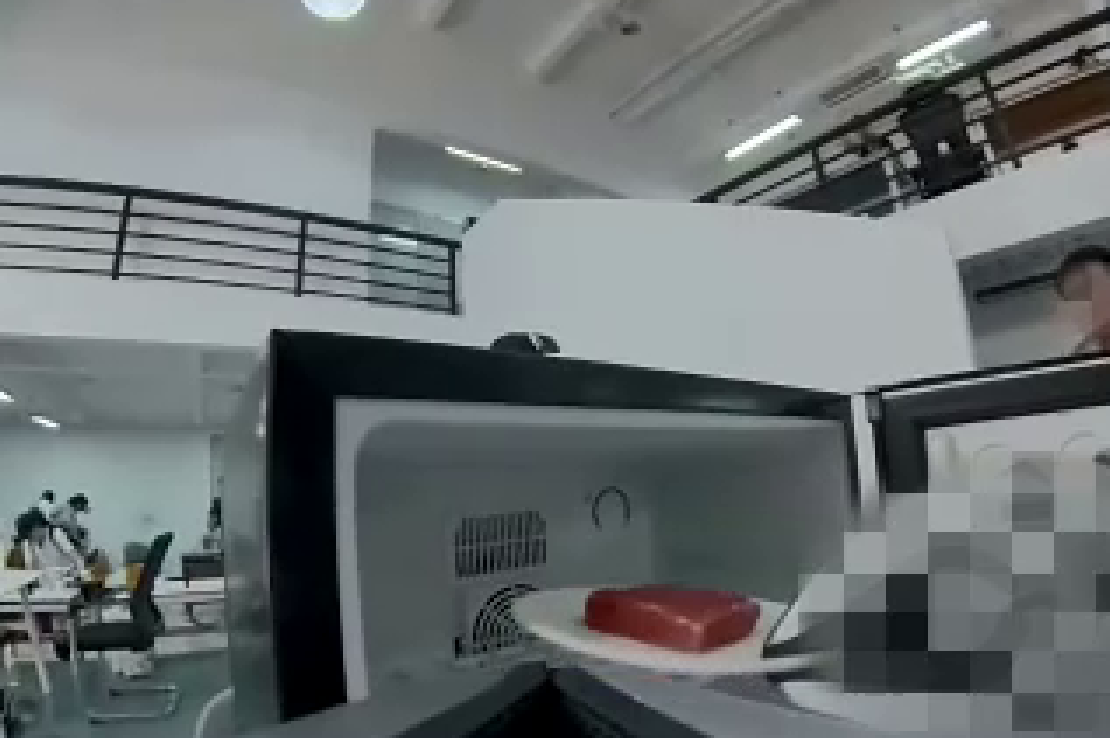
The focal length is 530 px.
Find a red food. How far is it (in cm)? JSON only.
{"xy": [681, 620], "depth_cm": 20.0}
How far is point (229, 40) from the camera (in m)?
3.589
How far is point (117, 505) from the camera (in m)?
3.678
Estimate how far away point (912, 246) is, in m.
1.895
